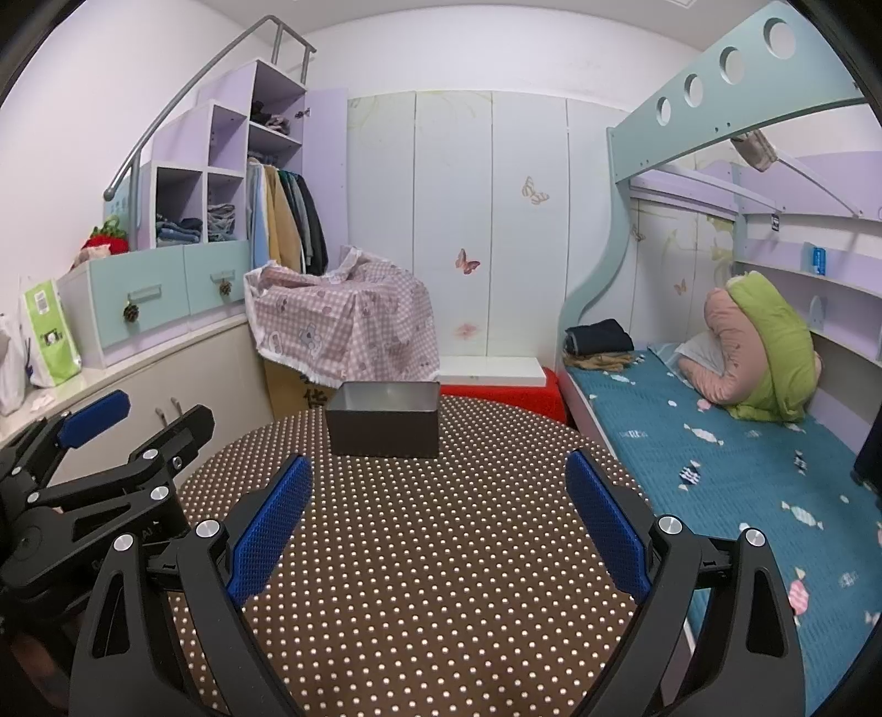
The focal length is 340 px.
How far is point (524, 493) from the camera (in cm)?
35.3
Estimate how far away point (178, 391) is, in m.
0.791
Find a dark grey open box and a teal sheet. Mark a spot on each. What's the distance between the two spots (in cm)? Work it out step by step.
Dark grey open box: at (383, 418), depth ≈ 41.0 cm
Teal sheet: at (717, 458), depth ≈ 75.7 cm
Difference across the image ≈ 96.3 cm
Depth difference = 75.7 − 41.0 = 34.7 cm
Total distance = √(difference across the image² + depth difference²) = √(96.3² + 34.7²) = 102.4 cm
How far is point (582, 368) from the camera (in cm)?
150.4
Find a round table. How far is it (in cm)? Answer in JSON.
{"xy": [441, 552], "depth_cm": 27.9}
